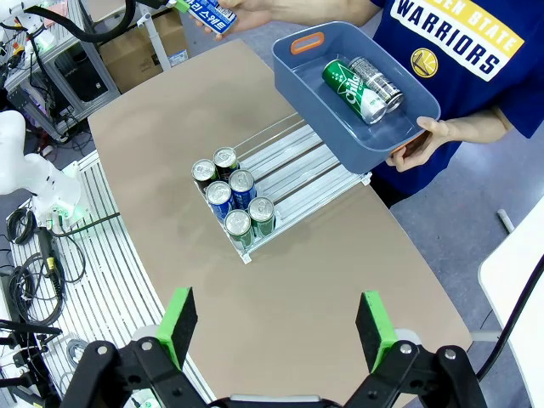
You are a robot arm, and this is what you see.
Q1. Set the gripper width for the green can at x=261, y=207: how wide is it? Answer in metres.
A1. Somewhere near 0.044 m.

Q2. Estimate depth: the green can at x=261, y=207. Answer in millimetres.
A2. I'd estimate 597 mm.

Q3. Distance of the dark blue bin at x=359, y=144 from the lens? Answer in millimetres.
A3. I'd say 425 mm.

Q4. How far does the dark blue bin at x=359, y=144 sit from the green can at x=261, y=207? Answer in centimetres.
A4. I'd say 24.4 cm.

